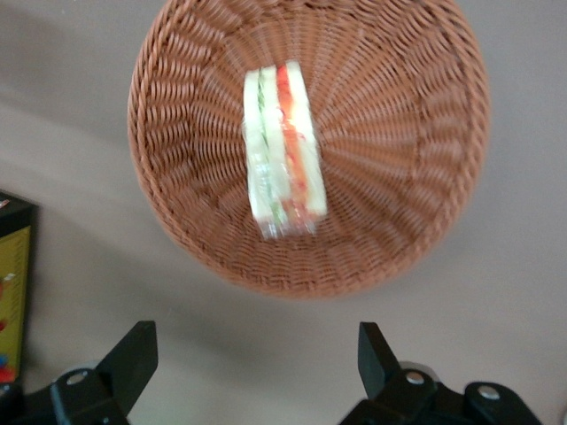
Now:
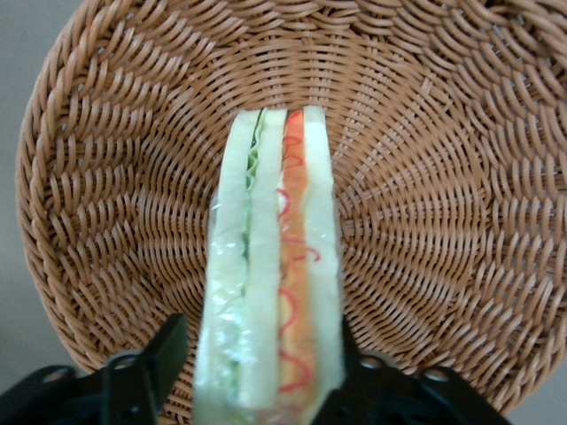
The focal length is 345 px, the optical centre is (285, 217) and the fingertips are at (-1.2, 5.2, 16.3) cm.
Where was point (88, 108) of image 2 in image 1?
[159, 88]
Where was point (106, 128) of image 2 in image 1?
[170, 100]
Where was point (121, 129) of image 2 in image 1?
[178, 99]
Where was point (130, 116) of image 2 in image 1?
[181, 90]
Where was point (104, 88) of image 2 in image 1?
[166, 75]
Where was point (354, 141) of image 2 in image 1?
[322, 79]
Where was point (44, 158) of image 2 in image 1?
[143, 121]
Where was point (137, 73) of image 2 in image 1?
[183, 62]
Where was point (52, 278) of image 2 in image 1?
[156, 192]
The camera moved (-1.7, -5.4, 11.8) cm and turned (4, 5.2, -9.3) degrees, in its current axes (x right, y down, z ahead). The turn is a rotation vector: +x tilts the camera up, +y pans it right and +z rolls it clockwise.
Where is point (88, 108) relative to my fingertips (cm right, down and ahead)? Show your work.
In image 1: (159, 88)
Lens distortion: small
With the camera's turn undone = (159, 88) rotated by (-4, -5.2, 9.3) degrees = (147, 90)
Disparity in x = 147 - 88 = 59 px
Pixels from centre = 147 - 285 = -138 px
Depth = (focal length * move right - pixels from centre * move ahead) / disparity = (345 * (-1.7) - (-138) * 11.8) / 59 = (-586.5 - (-1628.4)) / 59 = 1041.9 / 59 = 17.7 cm
Right of the camera: about -10.3 cm
Down from the camera: about -5.6 cm
Offset = (right, down, depth) - fingertips = (-10.3, -5.6, 17.7) - (-1.2, 5.2, 16.3) = (-9.1, -10.8, 1.4) cm
Would closing now pinch that exact spot? no
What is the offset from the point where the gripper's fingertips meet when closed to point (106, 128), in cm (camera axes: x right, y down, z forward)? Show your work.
In image 1: (170, 100)
Lens distortion: small
With the camera's turn undone = (170, 100) rotated by (-4, -5.2, 9.3) degrees = (156, 103)
Disparity in x = 156 - 106 = 50 px
Pixels from centre = 156 - 285 = -129 px
Depth = (focal length * move right - pixels from centre * move ahead) / disparity = (345 * (-1.7) - (-129) * 11.8) / 50 = (-586.5 - (-1522.2)) / 50 = 935.7 / 50 = 18.7 cm
Right of the camera = (x - centre x) * depth / focal length = (106 - 285) * 18.7 / 345 = -9.7 cm
Down from the camera = (y - centre y) * depth / focal length = (128 - 217) * 18.7 / 345 = -4.8 cm
Offset = (right, down, depth) - fingertips = (-9.7, -4.8, 18.7) - (-1.2, 5.2, 16.3) = (-8.5, -10.0, 2.4) cm
Would closing now pinch that exact spot? no
